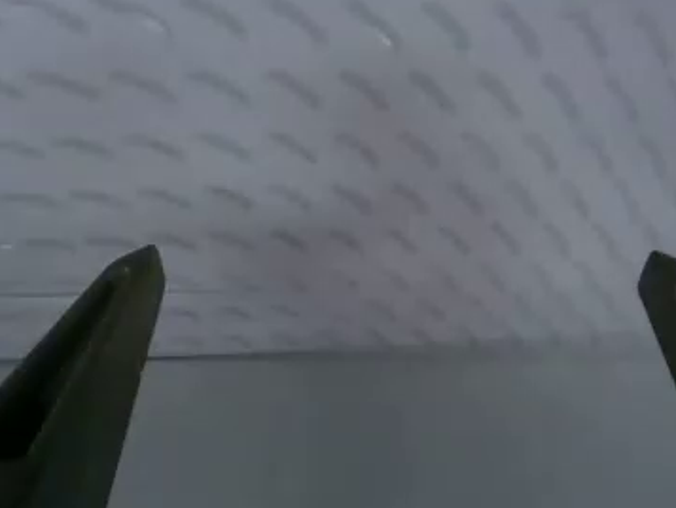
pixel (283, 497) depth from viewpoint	30 cm
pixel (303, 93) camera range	27 cm
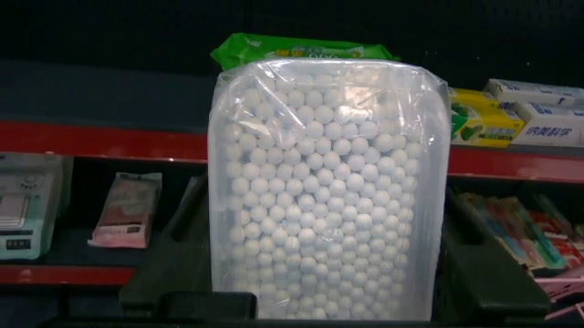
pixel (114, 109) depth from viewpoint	40 cm
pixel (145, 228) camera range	70 cm
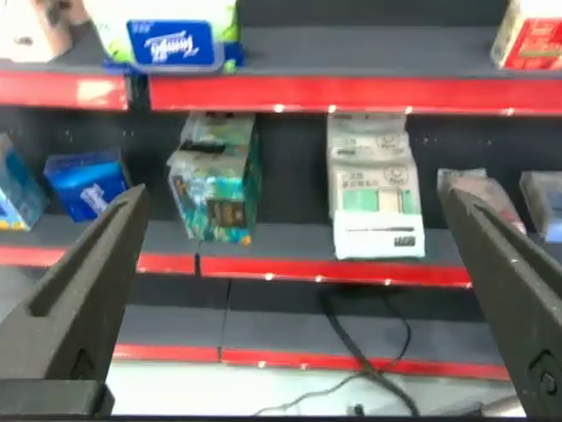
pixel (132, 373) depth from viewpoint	119 cm
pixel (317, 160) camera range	91 cm
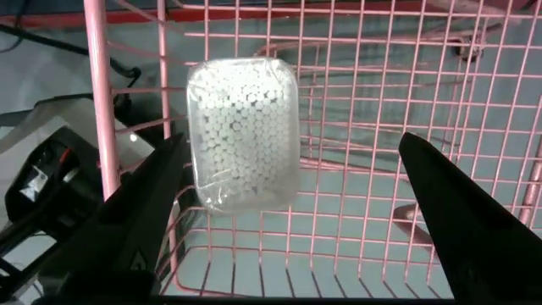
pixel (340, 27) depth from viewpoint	75 cm
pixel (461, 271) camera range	8 cm
